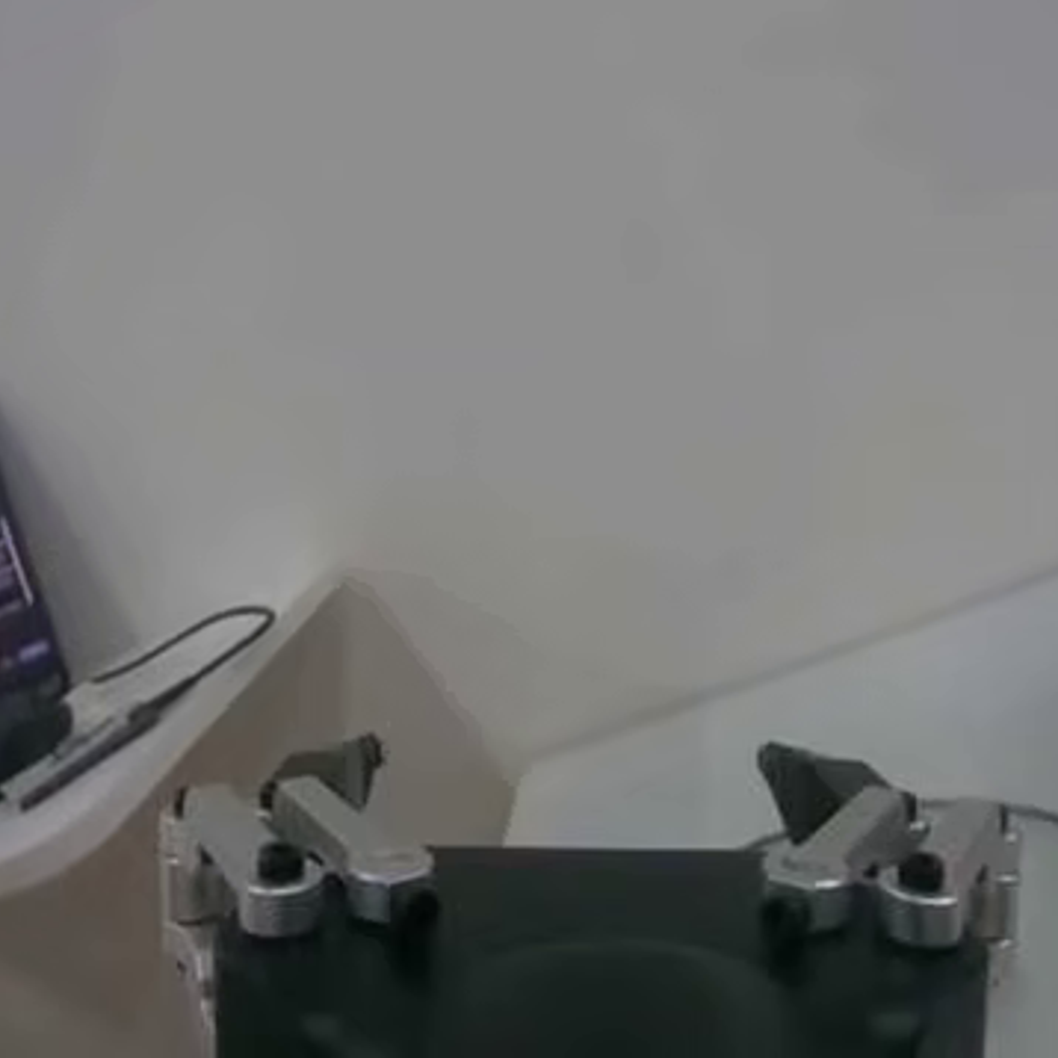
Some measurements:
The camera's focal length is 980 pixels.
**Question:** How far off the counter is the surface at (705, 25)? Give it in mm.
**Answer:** Roughly 413 millimeters

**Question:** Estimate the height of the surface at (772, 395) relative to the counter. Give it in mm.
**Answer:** Roughly 186 millimeters

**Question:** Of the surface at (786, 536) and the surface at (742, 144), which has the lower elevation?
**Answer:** The surface at (786, 536)

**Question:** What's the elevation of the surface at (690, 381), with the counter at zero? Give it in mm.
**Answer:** Roughly 217 millimeters

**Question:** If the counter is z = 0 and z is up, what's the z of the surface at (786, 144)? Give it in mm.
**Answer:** Roughly 329 millimeters

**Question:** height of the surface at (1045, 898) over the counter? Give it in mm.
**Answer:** Roughly 0 millimeters

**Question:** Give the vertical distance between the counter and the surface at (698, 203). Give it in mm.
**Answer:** Roughly 320 millimeters

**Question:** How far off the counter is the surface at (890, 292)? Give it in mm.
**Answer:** Roughly 218 millimeters

